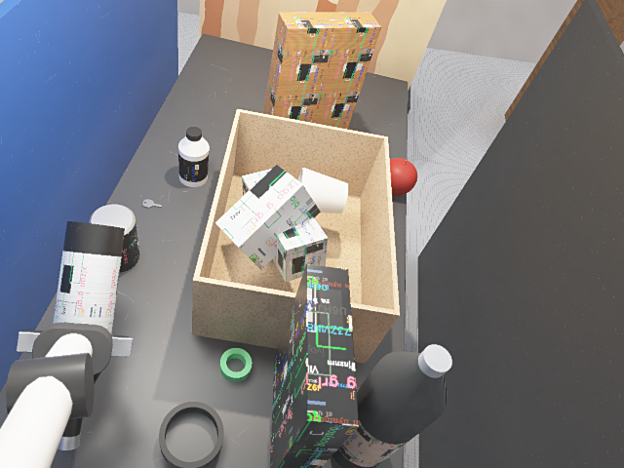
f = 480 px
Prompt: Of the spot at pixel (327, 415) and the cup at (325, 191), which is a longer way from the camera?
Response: The cup at (325, 191).

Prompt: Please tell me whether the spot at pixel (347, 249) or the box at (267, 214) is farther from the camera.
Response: The spot at pixel (347, 249).

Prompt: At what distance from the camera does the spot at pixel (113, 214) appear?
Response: 78.1 centimetres.

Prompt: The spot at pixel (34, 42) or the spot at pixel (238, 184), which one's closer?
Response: The spot at pixel (34, 42).

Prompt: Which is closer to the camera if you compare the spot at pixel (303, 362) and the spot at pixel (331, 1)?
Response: The spot at pixel (303, 362).

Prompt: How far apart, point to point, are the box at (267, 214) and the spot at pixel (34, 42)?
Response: 44.3 centimetres.

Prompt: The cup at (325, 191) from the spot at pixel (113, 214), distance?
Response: 36.9 centimetres.

